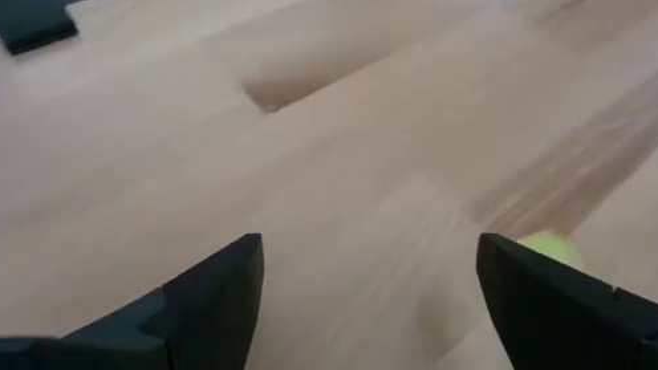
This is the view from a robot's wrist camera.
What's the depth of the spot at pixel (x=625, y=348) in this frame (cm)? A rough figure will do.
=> Around 6 centimeters.
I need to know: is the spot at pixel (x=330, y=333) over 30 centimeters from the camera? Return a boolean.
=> false
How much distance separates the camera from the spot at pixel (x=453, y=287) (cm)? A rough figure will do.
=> Close to 13 centimeters.
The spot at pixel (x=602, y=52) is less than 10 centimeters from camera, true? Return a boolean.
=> false
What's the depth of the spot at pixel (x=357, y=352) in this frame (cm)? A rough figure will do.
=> Close to 11 centimeters.
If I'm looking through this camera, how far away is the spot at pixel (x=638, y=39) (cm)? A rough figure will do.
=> It's about 20 centimeters away.
